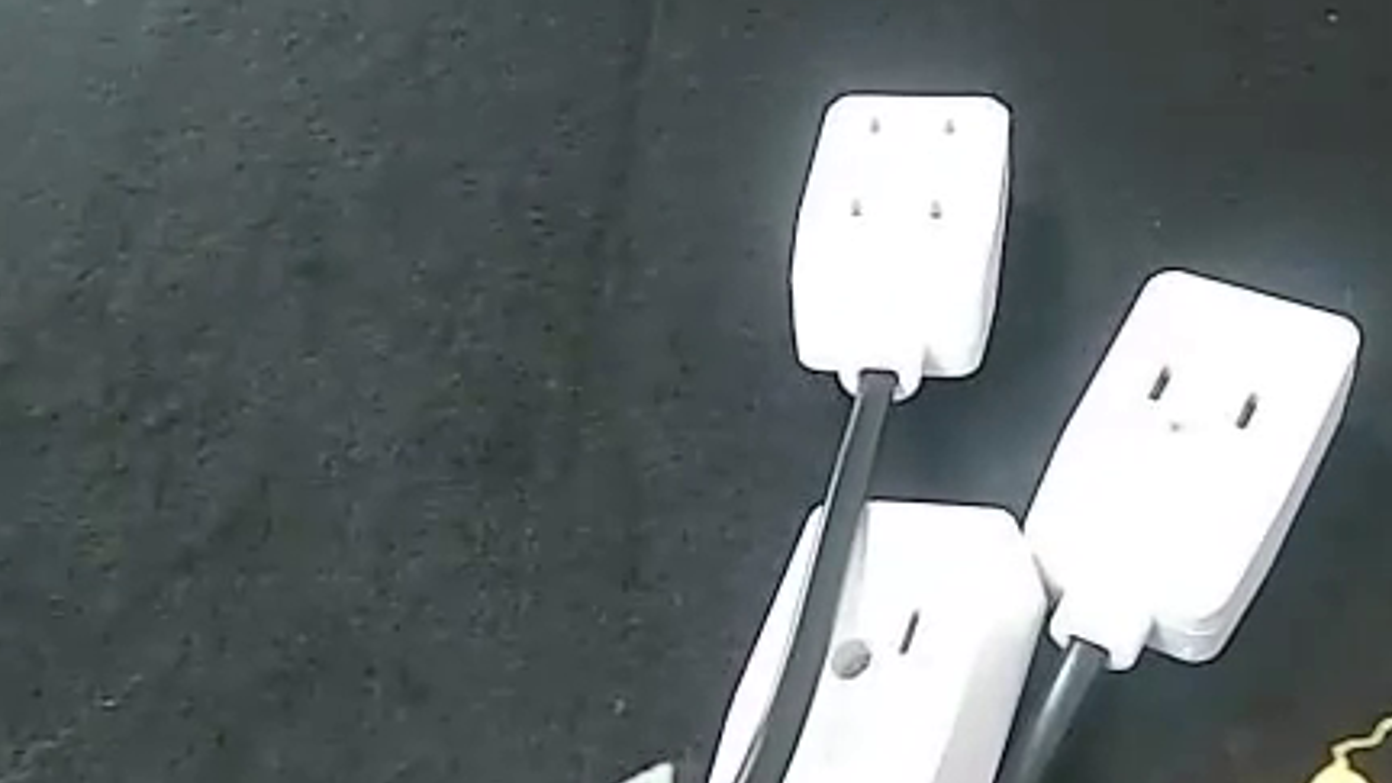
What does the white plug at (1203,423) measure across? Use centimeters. Around 3.0 centimeters
